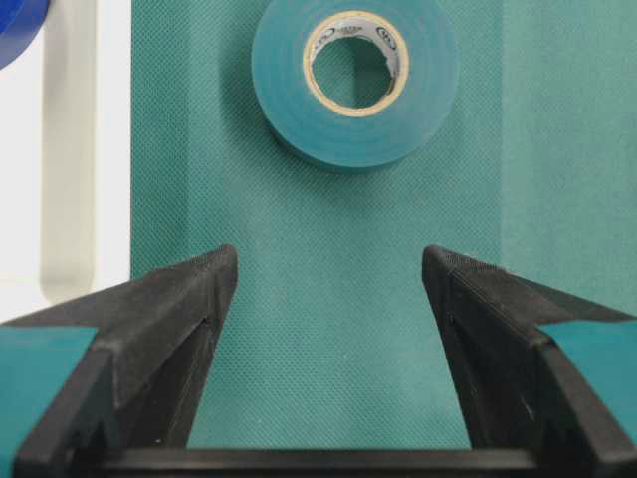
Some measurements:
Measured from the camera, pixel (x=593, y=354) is 9.1 cm away.
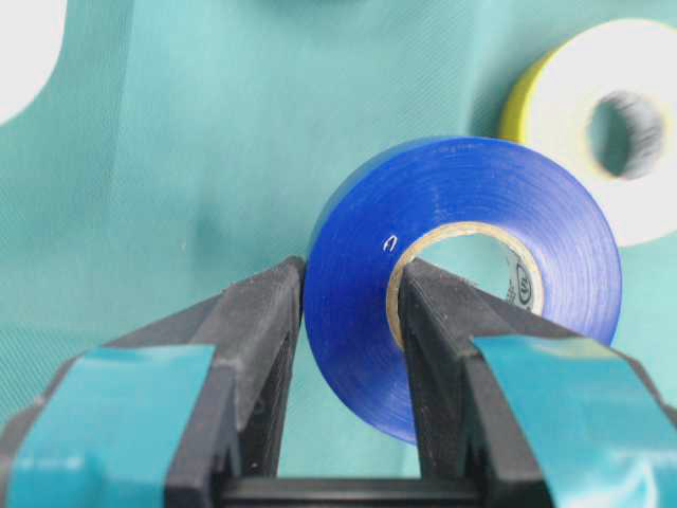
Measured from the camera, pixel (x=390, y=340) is 14.4 cm away.
